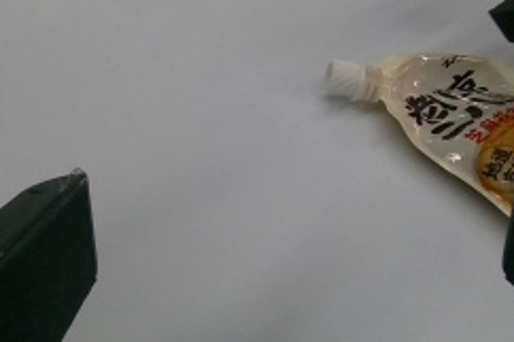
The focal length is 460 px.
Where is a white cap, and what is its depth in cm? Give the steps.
Location: (349, 83)
Edge pixels: (325, 76), (373, 86)
Apparent size = sqrt((373 - 325)^2 + (86 - 76)^2) = 49 px
Actual size ≈ 2.5 cm
Depth = focal length * actual size / apparent size = 460 * 2.5 / 49 = 23.5 cm
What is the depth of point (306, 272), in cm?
17.8
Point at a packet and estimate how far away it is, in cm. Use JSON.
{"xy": [478, 120], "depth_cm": 21.9}
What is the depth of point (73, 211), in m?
0.085
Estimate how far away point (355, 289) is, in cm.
17.4
